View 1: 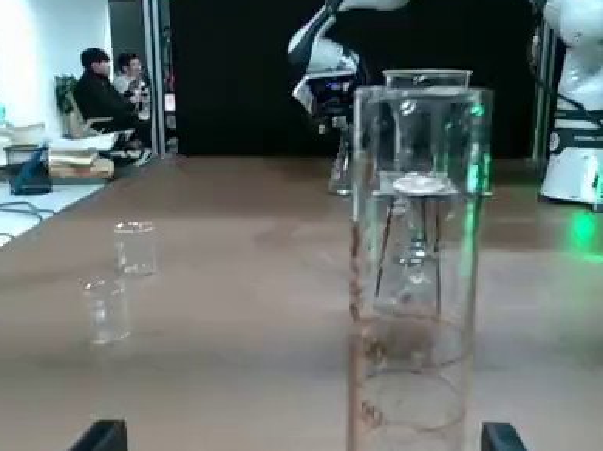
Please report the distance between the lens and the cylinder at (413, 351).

Approximately 0.137 meters

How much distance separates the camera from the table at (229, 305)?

Approximately 0.653 meters

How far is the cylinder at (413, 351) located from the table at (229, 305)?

Approximately 0.529 meters

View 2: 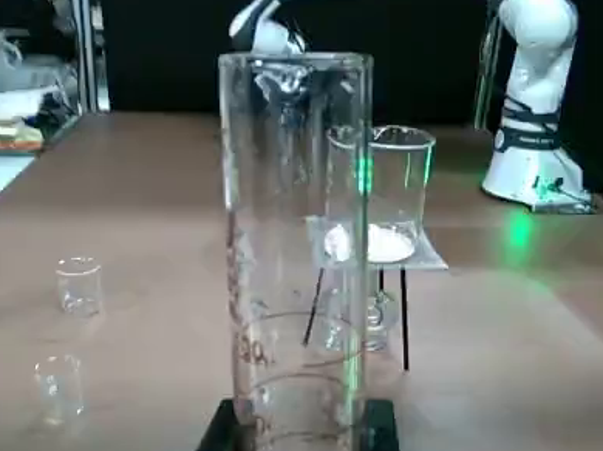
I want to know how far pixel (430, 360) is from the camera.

Approximately 0.668 meters

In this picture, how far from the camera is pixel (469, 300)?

Approximately 0.800 meters

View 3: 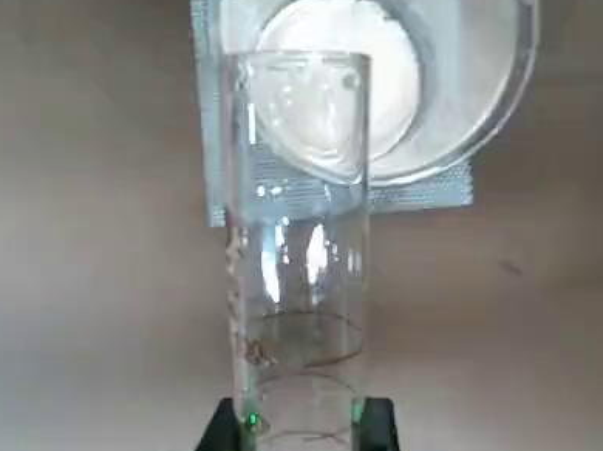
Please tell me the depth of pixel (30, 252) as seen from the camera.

Approximately 0.415 meters

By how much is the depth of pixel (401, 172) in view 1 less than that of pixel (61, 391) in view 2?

0.438 meters

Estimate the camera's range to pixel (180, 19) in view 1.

Approximately 1.744 meters

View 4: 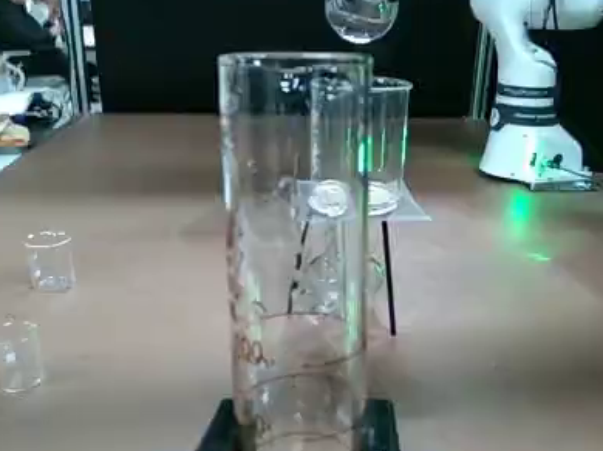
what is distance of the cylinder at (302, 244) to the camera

Approximately 0.119 meters

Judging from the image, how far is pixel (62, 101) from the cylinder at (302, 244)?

Approximately 1.661 meters

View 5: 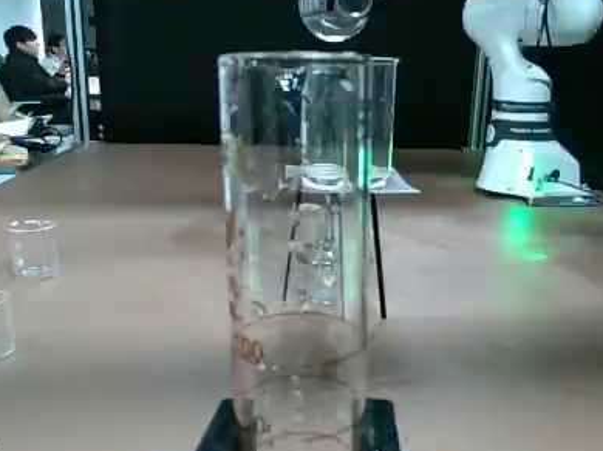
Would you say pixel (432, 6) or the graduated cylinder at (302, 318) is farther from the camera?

Pixel (432, 6)

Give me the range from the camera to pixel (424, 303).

Approximately 0.625 meters

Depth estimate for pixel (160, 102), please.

Approximately 1.729 meters

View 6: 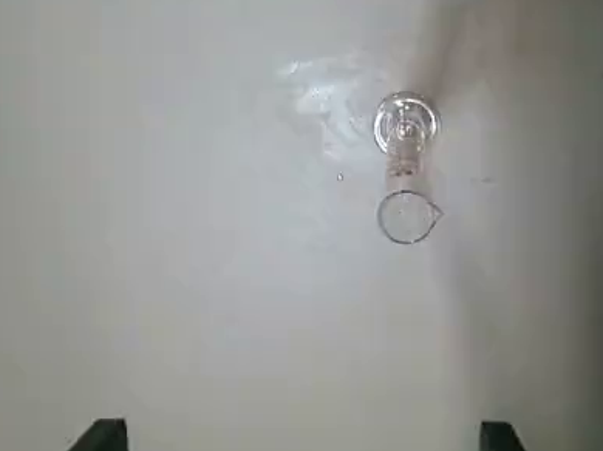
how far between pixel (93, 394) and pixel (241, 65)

Approximately 0.412 meters

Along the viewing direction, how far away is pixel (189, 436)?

Approximately 0.693 meters

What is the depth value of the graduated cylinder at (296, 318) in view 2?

Approximately 0.124 meters

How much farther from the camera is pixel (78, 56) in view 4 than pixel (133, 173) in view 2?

0.402 meters

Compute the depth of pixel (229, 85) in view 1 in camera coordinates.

Approximately 1.789 meters

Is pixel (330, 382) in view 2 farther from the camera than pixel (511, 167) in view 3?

No

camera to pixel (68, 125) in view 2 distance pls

Approximately 1.564 meters

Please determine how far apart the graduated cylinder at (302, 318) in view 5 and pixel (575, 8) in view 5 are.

Approximately 1.131 meters

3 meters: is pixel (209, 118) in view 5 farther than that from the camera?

No

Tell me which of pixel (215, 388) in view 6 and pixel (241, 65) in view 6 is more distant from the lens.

Pixel (215, 388) in view 6

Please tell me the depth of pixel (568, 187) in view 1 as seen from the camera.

Approximately 1.147 meters

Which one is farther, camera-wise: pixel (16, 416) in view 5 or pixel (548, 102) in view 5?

Pixel (548, 102) in view 5

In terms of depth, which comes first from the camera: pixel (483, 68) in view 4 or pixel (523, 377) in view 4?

Pixel (523, 377) in view 4

